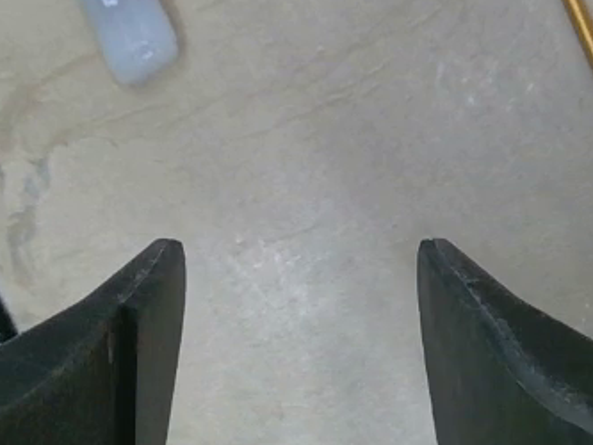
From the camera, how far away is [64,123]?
25.5 cm

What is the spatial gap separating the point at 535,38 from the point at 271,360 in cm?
11.7

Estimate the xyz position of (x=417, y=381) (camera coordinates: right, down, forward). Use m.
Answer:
(0.033, 0.043, 0.212)

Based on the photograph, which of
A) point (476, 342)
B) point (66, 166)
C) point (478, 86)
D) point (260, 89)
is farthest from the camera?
point (66, 166)

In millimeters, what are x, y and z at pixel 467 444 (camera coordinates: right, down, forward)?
(23, 30, 107)

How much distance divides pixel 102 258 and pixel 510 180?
0.128 meters

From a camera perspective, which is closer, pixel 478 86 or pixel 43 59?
pixel 478 86

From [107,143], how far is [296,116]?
6.5cm

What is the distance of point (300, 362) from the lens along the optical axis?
224 millimetres

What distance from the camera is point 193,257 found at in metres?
0.237

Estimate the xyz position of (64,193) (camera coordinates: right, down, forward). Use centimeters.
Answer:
(-7.6, -1.0, 25.4)

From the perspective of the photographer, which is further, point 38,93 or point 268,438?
point 38,93

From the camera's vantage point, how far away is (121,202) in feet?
0.807

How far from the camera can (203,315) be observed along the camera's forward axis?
9.25 inches

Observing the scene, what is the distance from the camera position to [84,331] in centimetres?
9.9

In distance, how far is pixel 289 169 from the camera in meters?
0.227

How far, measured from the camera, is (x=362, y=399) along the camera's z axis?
0.713 ft

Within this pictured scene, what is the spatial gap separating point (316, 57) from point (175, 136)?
0.166ft

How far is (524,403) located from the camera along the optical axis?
7.9 centimetres

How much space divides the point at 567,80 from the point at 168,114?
0.119m

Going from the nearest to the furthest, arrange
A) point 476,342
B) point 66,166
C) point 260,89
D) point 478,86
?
1. point 476,342
2. point 478,86
3. point 260,89
4. point 66,166

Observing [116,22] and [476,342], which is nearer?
[476,342]

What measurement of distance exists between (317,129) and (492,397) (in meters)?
0.141
